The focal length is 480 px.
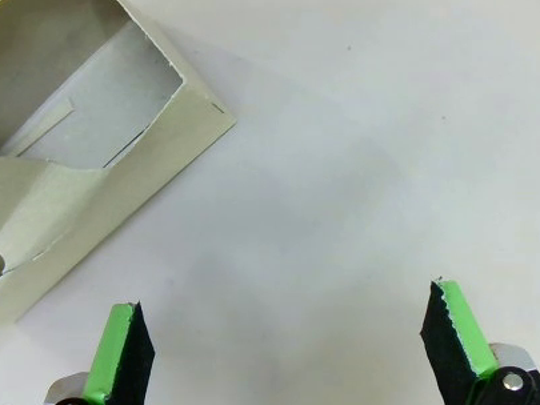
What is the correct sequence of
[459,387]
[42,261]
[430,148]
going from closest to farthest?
[459,387], [42,261], [430,148]

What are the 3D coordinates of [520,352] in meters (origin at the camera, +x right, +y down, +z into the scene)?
(0.061, 0.037, 0.103)

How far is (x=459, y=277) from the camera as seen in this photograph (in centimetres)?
22.6

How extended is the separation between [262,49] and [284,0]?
3.0 cm

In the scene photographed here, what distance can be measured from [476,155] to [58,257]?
0.695 ft

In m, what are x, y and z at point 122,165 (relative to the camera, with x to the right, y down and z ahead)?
(-0.059, -0.014, 0.186)

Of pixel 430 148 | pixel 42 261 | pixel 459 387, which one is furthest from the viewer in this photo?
pixel 430 148

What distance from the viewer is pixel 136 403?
0.118 m

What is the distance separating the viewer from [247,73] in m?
0.241

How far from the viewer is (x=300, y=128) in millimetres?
237

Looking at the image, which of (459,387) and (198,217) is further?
(198,217)

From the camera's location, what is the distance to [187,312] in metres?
0.242

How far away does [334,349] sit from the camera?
0.233 m

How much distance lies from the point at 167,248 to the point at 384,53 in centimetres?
14.9

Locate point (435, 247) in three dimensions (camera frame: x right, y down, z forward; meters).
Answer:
(0.081, 0.022, 0.228)

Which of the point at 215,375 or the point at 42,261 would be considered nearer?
the point at 42,261

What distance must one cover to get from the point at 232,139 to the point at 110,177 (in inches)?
2.94

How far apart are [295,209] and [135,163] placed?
0.273 ft

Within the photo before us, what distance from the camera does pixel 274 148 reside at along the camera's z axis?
0.782ft

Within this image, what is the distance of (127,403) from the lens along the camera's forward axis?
110 mm

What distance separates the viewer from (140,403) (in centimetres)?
12.1

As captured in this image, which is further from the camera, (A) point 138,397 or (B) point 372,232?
(B) point 372,232

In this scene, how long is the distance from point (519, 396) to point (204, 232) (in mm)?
180
